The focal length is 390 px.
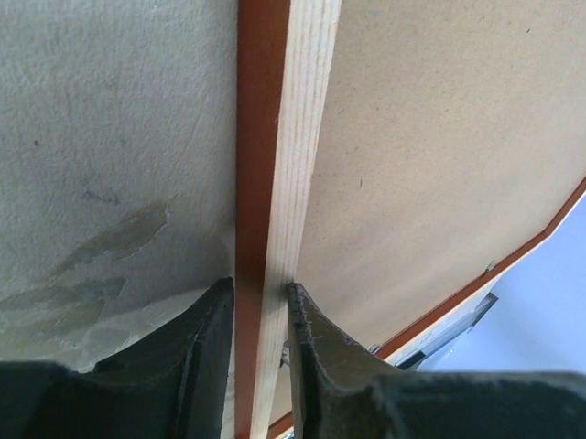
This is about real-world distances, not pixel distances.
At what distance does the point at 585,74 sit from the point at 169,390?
0.286m

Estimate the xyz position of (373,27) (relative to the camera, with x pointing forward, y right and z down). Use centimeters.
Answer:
(11.3, 2.3, -5.5)

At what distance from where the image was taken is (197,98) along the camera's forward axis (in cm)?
9.7

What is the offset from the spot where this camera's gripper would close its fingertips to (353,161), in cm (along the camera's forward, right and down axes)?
(0.1, 3.5, -4.7)

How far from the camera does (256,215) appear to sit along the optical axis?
0.404ft

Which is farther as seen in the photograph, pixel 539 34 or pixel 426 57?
pixel 539 34

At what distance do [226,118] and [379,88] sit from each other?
55 mm

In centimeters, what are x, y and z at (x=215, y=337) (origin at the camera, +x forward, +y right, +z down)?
(10.2, -2.0, 3.1)

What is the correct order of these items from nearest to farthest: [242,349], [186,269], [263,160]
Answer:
[263,160], [186,269], [242,349]

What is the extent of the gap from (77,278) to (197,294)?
0.047 metres

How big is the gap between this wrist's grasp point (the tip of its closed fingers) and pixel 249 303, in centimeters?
0.9

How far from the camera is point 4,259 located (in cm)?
9.1

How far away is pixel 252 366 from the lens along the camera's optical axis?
17.5 centimetres

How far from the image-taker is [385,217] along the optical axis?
19.5cm

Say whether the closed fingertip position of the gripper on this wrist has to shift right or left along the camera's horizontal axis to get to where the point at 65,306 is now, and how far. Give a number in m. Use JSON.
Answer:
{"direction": "left", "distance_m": 0.054}

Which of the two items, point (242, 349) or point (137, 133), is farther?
point (242, 349)

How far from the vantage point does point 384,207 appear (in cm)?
18.7

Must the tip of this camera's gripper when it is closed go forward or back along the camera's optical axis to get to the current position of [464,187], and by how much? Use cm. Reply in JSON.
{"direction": "forward", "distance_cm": 8.8}

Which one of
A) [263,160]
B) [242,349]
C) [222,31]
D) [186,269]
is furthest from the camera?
[242,349]

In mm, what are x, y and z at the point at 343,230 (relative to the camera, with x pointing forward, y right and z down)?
(178, 23, 5)

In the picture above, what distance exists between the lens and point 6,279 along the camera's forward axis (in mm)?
95

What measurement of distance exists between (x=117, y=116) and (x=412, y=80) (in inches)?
3.93

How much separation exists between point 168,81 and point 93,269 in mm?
57

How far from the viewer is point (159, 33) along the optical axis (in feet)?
0.268

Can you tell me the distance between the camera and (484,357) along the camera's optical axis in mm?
719

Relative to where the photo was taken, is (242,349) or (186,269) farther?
(242,349)

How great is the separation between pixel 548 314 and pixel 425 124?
1.962ft
